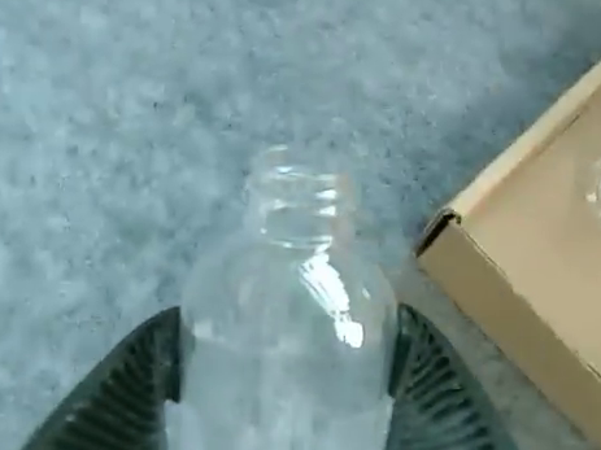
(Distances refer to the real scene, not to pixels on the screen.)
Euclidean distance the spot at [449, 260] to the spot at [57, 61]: 0.162 meters.
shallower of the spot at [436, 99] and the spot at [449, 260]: The spot at [449, 260].
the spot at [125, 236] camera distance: 0.201 meters.
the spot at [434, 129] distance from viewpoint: 0.227 meters.
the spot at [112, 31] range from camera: 0.230 meters.
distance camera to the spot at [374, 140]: 0.223 meters.
